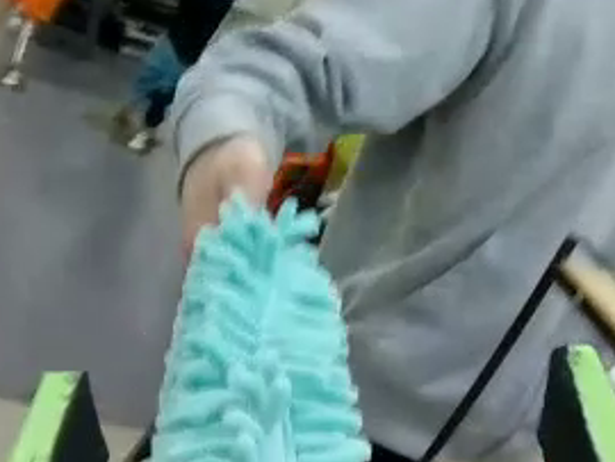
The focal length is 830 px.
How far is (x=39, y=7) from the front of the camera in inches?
127.58

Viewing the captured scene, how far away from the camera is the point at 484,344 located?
2.664ft

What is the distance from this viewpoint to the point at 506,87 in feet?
2.364

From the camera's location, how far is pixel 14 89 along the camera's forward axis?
131.31 inches

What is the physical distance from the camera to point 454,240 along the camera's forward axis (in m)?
0.771

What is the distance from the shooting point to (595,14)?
70.3cm

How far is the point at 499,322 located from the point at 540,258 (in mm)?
76

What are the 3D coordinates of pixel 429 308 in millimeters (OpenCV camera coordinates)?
(120, 77, 806)

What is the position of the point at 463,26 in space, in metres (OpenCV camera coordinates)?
(0.137, -0.176, 0.696)

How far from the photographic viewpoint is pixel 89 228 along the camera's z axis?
267.8 centimetres

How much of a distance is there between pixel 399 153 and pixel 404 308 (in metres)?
0.153

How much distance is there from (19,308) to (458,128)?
1.708 m

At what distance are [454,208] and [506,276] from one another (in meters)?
0.088

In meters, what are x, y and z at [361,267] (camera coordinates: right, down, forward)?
(0.054, 0.037, 0.831)

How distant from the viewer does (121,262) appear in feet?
8.461

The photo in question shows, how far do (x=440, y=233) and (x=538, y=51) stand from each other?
0.193 m

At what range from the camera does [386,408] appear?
2.786 ft
